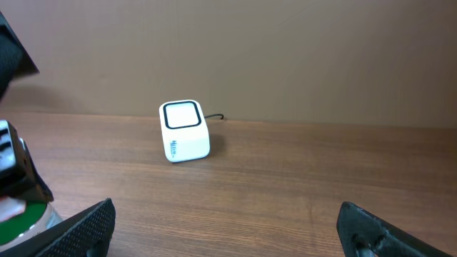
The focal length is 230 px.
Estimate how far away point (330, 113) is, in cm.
59.6
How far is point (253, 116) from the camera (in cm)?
63.3
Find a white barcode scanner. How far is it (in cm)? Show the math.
Position in the image: (183, 123)
Opposite edges: (162, 133), (206, 127)
Apparent span = √((206 − 162)² + (133 − 127)²) = 44 px
Actual span ≈ 8.6 cm
Depth = focal length × actual span / apparent span = 230 × 8.6 / 44 = 45.0 cm
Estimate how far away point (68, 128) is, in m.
0.613
